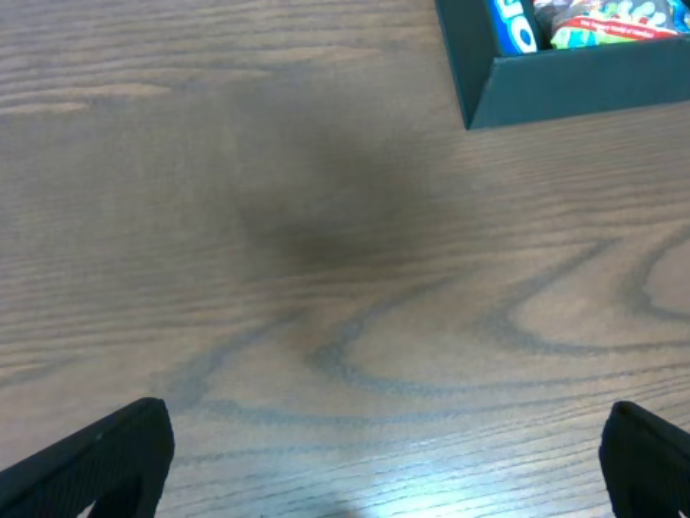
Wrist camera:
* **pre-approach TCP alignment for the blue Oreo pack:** 87mm to the right / 74mm up
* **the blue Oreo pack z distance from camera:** 306mm
